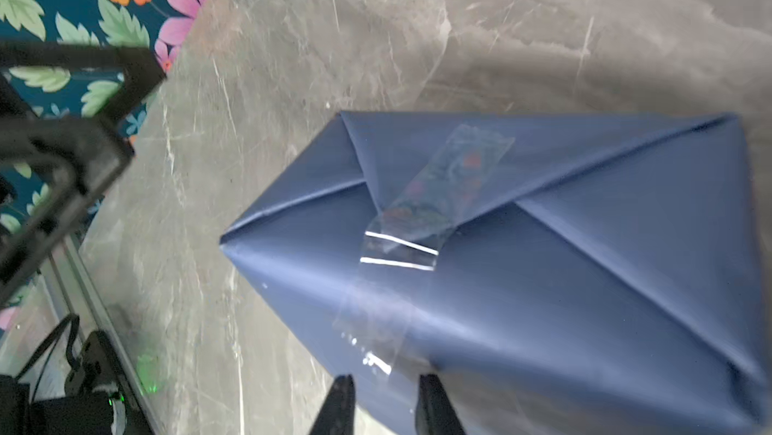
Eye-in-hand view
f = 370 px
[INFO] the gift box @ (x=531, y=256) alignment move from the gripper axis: 4 cm to the right, 3 cm up
